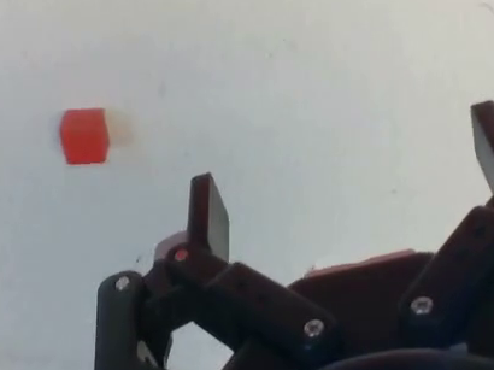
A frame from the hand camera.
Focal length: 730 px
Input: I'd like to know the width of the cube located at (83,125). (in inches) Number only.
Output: 1.3
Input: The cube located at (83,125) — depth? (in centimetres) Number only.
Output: 52.7
